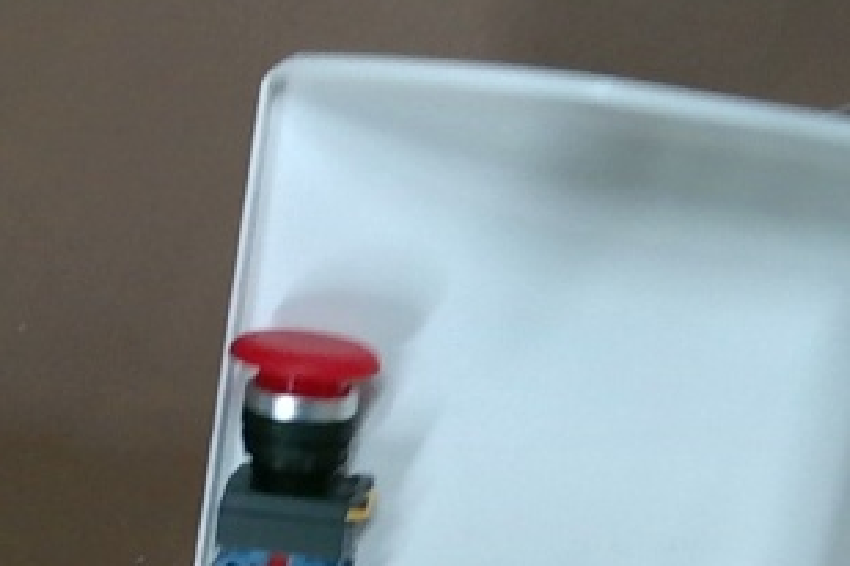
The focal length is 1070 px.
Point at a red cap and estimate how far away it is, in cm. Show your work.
Pixel: (312, 364)
Opposite edges: (246, 364), (378, 364)
Size in the image = 378 - 246 = 132 px
True size ≈ 3.2 cm
Distance = focal length × true size / size in the image = 1070 × 3.2 / 132 = 25.9 cm
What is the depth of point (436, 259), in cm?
27.3
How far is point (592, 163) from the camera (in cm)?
25.8
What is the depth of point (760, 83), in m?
0.428
